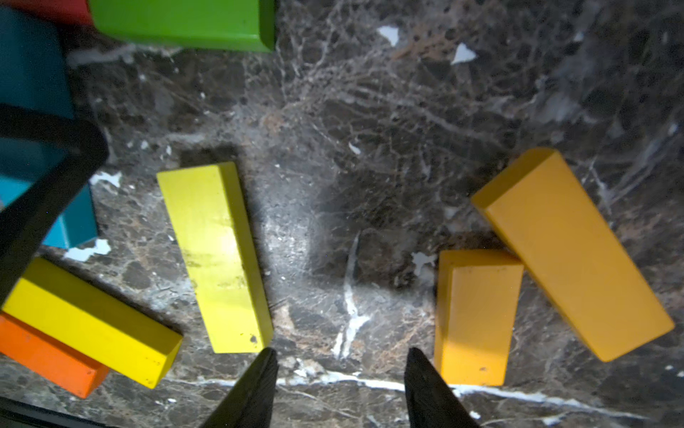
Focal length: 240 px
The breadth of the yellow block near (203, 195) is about 3.1 cm.
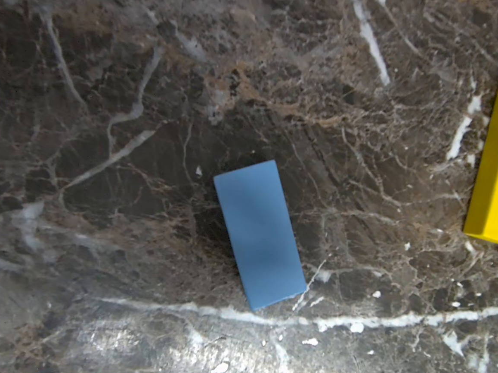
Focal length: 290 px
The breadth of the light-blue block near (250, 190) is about 2.9 cm.
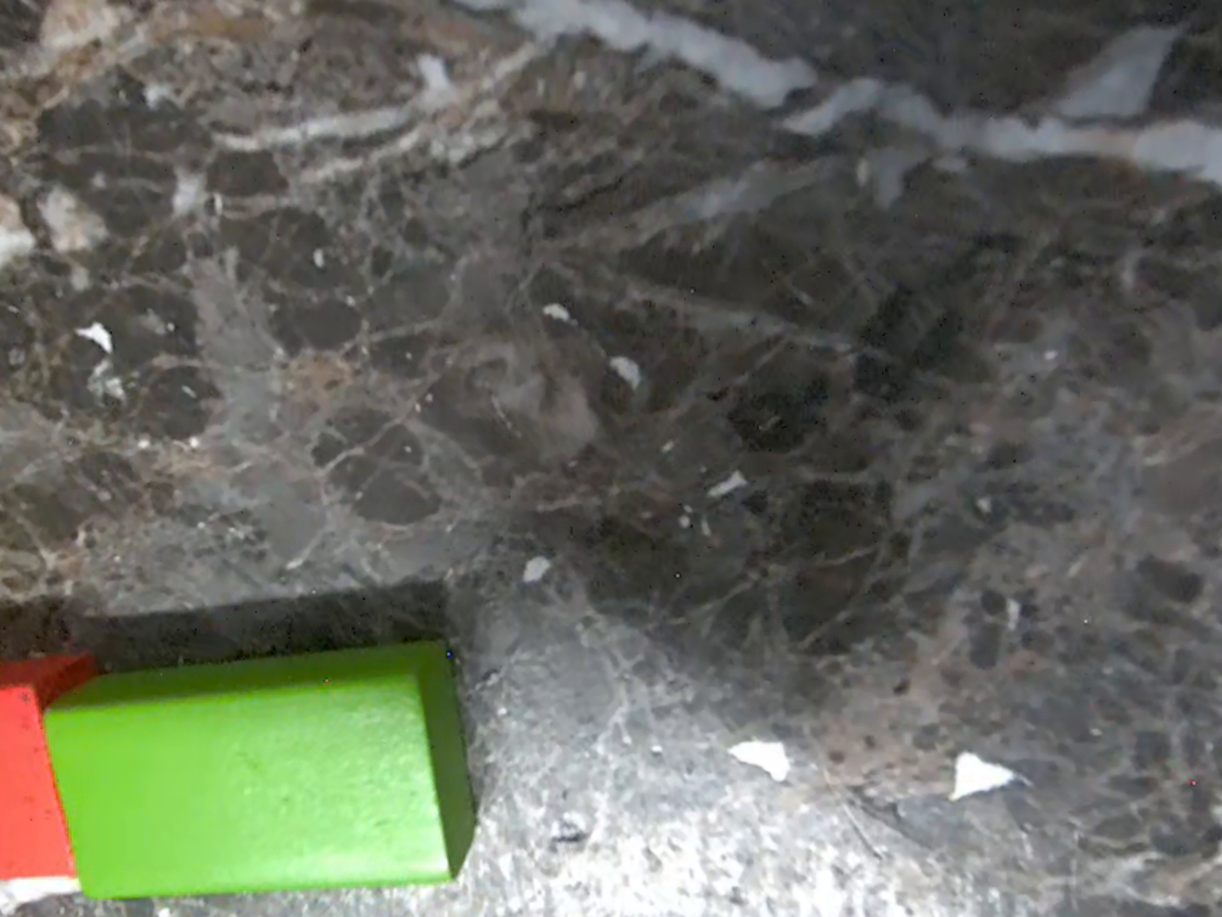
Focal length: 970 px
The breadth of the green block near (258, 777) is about 3.2 cm.
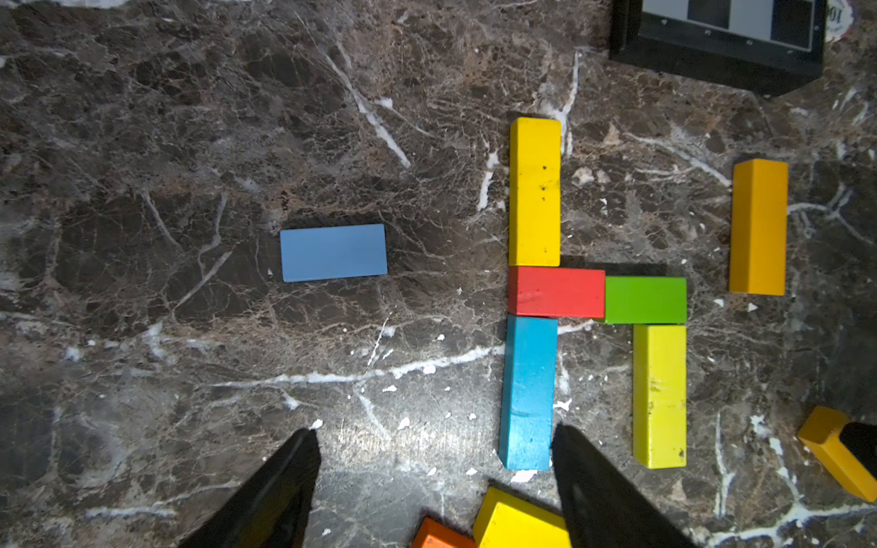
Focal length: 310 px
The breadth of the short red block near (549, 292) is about 3.0 cm.
